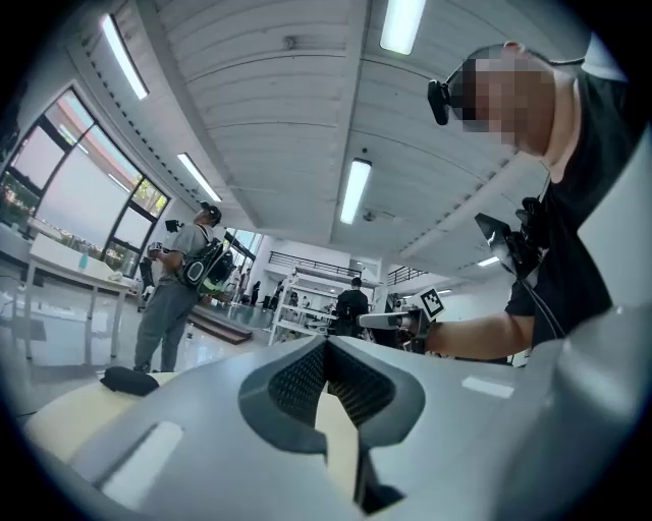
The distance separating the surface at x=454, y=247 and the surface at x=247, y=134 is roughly four hundred thirty-seven centimetres.
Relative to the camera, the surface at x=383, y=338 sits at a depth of thirty centimetres.
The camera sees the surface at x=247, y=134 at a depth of one hundred fifty-five centimetres.
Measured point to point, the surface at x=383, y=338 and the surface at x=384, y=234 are three hundred twenty-three centimetres apart.
